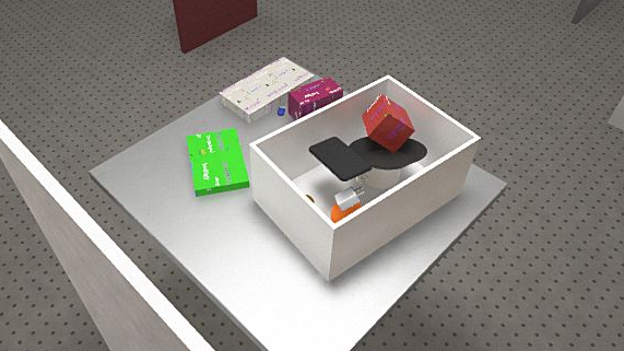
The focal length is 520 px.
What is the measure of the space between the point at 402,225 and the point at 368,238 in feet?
0.34

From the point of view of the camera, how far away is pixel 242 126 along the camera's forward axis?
131.0 centimetres

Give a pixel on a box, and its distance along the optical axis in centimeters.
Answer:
(313, 97), 127.9 centimeters

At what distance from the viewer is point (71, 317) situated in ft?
5.92

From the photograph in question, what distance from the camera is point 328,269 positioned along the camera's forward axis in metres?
0.98

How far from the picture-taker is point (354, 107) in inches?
46.01

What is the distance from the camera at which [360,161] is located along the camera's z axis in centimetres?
103.6

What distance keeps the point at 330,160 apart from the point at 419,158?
0.18 m

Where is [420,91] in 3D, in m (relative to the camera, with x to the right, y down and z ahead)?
(0.562, -0.441, 2.746)

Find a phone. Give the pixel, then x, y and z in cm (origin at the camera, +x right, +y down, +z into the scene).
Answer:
(340, 159), at (5.7, -3.4, 105.2)

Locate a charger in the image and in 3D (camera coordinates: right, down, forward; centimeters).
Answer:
[348,198], at (7.0, 4.4, 102.2)

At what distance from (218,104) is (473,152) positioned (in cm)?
66.0

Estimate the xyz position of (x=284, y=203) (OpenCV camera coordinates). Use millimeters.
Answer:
(-54, 55, 1013)

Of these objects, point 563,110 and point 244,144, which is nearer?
point 244,144

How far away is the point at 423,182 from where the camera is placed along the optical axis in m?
1.01

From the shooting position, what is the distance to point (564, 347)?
1823mm

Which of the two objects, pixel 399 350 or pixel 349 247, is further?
pixel 399 350

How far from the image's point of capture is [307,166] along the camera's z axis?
1193 millimetres

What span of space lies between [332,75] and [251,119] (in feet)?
5.17
